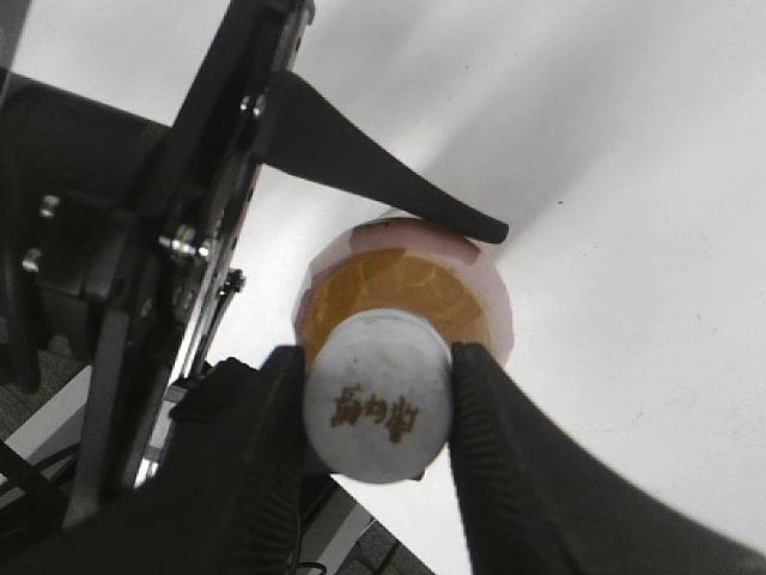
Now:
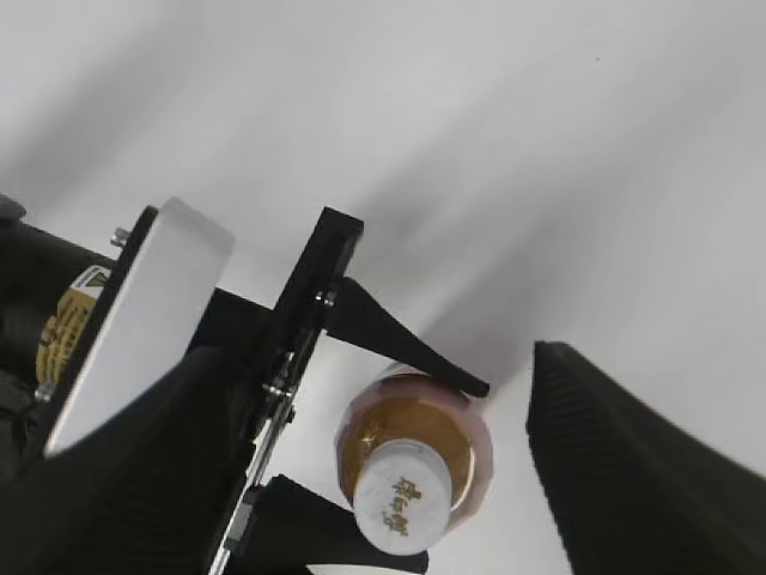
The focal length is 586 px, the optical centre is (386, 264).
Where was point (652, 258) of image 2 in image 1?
[720, 55]
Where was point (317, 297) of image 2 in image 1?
[242, 106]
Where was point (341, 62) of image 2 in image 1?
out of view
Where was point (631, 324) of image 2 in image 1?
[686, 145]
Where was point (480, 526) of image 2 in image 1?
hidden
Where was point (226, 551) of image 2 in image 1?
[153, 463]
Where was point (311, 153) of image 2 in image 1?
out of view
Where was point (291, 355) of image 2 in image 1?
[212, 195]
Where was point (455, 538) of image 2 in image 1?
hidden
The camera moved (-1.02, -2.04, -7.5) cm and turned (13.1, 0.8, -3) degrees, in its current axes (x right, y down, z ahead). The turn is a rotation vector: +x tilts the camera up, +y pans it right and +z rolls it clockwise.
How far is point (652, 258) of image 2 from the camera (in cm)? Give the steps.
In image 1: (720, 55)
Lens distortion: small
With the camera's turn undone = (720, 55) rotated by (-13.1, -0.8, 3) degrees = (700, 214)
Disparity in x = 700 - 652 = 48 px
Pixels from centre = 700 - 386 = 314 px
Depth = (focal length * move right - pixels from centre * move ahead) / disparity = (586 * (-1.02) - 314 * (-7.5)) / 48 = (-597.72 - (-2355)) / 48 = 1757.28 / 48 = 36.6 cm
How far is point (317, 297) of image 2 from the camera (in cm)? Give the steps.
In image 1: (242, 106)
Lens distortion: small
With the camera's turn undone = (242, 106) rotated by (-13.1, -0.8, 3) degrees = (243, 236)
Disparity in x = 243 - 317 = -74 px
Pixels from centre = 243 - 386 = -143 px
Depth = (focal length * move right - pixels from centre * move ahead) / disparity = (586 * (-1.02) - (-143) * (-7.5)) / (-74) = (-597.72 - 1072.5) / (-74) = -1670.22 / (-74) = 22.6 cm
